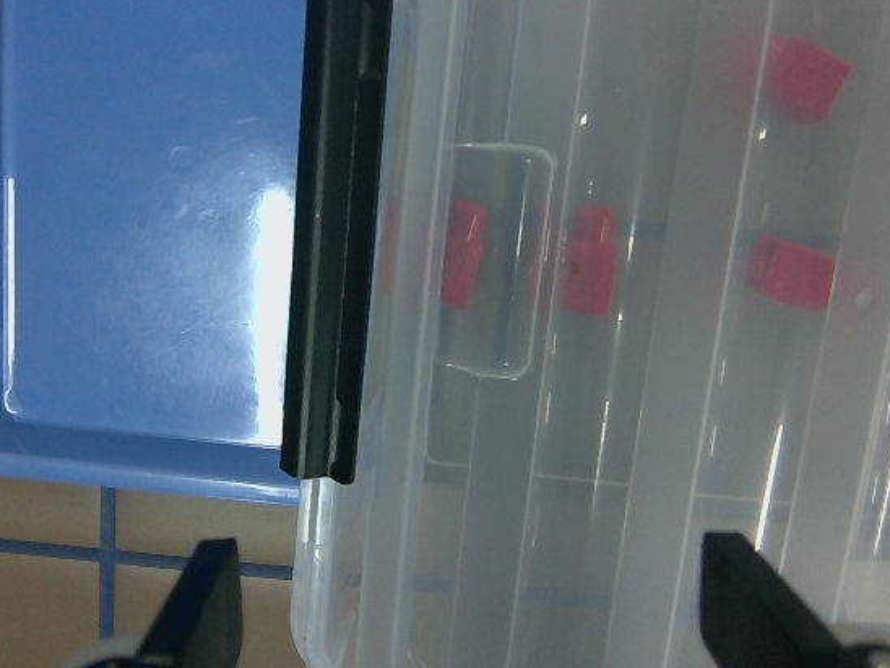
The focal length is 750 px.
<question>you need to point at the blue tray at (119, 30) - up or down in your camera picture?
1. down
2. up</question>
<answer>2</answer>
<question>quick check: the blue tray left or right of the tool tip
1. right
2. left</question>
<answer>2</answer>
